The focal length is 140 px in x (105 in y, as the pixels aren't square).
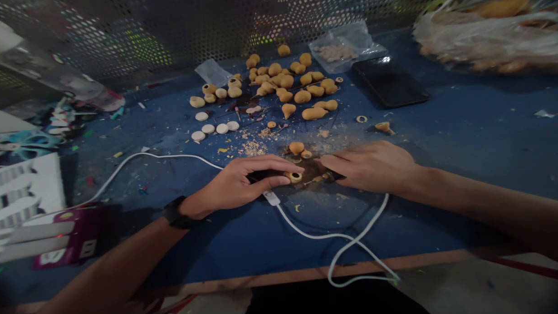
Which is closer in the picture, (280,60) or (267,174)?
(267,174)

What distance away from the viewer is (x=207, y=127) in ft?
0.94

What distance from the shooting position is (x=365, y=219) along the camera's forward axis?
0.20 m

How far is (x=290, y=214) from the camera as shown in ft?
0.70

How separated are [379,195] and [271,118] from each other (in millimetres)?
247

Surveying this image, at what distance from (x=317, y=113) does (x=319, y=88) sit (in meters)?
0.08

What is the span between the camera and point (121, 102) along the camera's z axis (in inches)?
13.17

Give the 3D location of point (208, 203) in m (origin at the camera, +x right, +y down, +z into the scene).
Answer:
(-0.087, 0.075, 0.171)

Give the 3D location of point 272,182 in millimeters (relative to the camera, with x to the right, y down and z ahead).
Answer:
(-9, 44, 187)

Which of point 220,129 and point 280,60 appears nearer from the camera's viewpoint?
point 220,129

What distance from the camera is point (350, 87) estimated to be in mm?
308

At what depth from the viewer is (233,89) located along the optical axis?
11.81 inches

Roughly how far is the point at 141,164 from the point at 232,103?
25.2 centimetres

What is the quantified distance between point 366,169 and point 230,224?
0.21 meters

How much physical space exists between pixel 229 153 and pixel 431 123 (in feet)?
1.17

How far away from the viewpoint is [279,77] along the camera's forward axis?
29.3 centimetres

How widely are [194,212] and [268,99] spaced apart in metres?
0.30

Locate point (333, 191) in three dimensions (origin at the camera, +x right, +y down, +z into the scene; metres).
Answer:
(0.082, 0.070, 0.224)

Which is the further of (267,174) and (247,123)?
(247,123)

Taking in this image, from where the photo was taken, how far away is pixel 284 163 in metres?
0.18

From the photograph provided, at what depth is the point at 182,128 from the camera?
29.9cm

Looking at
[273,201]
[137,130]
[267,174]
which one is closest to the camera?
[273,201]

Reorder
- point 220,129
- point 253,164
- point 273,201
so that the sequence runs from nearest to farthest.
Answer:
point 253,164 < point 273,201 < point 220,129
